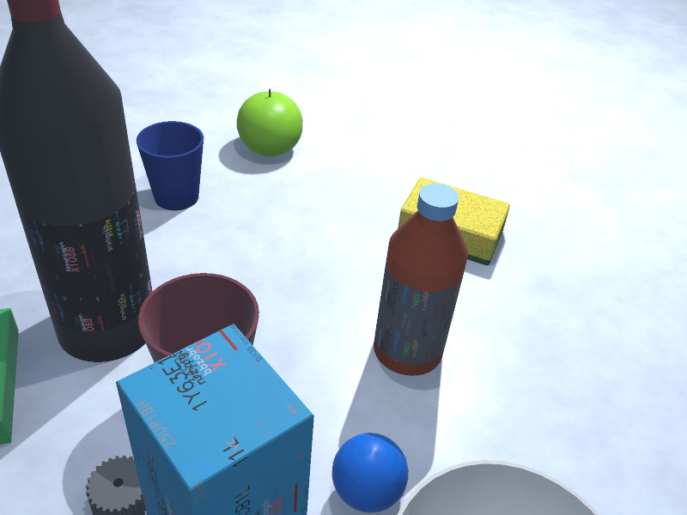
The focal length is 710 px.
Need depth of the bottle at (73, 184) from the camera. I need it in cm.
49 cm, roughly.
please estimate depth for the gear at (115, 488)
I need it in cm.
That's 50 cm.
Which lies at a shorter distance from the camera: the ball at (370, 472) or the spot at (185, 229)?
The ball at (370, 472) is closer.
